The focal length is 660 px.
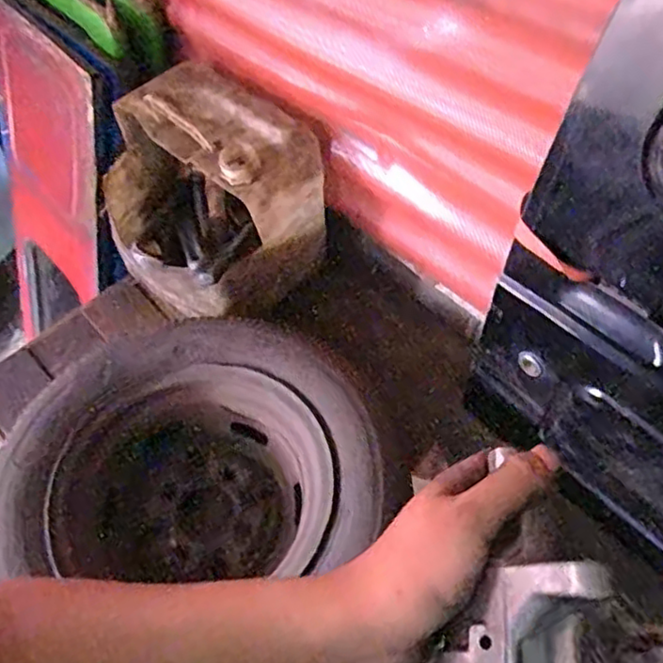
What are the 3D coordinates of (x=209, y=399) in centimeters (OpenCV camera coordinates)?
(-15.7, 8.6, 86.7)

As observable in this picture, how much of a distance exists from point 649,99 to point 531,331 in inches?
12.77

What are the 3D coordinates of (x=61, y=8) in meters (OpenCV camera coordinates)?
(-0.396, -0.474, 0.955)

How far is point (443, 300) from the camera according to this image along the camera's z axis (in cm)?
100.9

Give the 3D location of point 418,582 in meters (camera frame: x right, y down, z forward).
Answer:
(0.040, 0.114, 0.312)

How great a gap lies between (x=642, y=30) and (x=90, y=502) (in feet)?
2.527

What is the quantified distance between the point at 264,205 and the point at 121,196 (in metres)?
0.304

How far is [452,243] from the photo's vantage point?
935 mm

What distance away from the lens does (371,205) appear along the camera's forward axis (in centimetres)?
96.2

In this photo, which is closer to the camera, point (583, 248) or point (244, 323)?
point (583, 248)

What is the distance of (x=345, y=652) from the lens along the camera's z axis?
1.050 feet

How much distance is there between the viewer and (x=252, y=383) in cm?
88.3

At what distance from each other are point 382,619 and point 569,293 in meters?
0.455

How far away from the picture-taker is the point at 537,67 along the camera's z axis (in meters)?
0.650

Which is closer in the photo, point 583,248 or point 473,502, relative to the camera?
point 473,502

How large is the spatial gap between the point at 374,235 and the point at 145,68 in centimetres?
47.7

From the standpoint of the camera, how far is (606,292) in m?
0.638

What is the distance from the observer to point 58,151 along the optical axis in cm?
118.3

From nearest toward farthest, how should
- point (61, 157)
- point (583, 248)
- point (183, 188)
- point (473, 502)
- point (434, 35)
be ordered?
1. point (473, 502)
2. point (583, 248)
3. point (434, 35)
4. point (183, 188)
5. point (61, 157)

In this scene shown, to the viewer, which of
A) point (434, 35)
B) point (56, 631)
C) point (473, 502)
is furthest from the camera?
point (434, 35)

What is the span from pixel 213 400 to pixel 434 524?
587mm

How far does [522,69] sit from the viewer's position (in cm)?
66.5

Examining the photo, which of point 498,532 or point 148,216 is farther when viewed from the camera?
point 148,216
